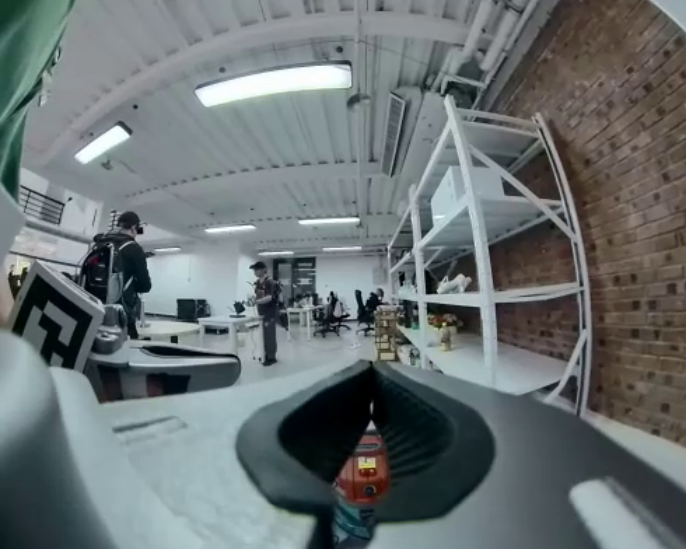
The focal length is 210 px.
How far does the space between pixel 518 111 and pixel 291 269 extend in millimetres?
5646

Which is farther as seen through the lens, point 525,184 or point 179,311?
point 179,311

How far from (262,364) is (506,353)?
3.218 m

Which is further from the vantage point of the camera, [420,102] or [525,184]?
[420,102]

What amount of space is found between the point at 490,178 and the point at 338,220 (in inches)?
130.47

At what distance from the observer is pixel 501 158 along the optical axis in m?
0.990

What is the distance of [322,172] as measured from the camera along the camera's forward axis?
279.0 centimetres

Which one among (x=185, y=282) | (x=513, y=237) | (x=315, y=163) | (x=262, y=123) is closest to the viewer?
(x=513, y=237)

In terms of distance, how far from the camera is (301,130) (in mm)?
2127

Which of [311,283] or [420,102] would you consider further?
[311,283]

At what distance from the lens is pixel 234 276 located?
537.5cm

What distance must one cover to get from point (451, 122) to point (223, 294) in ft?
19.752

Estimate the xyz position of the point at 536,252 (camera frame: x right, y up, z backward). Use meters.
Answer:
(1.206, 0.118, -0.990)

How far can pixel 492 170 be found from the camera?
0.892m

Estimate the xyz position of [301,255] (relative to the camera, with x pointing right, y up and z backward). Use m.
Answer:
(-1.139, 0.510, -5.782)

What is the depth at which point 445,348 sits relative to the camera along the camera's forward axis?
1340 millimetres

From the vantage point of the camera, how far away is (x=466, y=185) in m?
0.712

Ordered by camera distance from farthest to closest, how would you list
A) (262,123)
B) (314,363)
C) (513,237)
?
(314,363) → (262,123) → (513,237)

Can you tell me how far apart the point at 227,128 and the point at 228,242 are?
3.971 meters

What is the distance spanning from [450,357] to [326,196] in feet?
11.463

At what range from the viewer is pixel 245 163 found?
2724 millimetres

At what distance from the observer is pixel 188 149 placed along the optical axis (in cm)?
224.8

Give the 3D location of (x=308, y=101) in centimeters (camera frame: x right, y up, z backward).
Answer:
(-38.9, 168.2, -170.4)
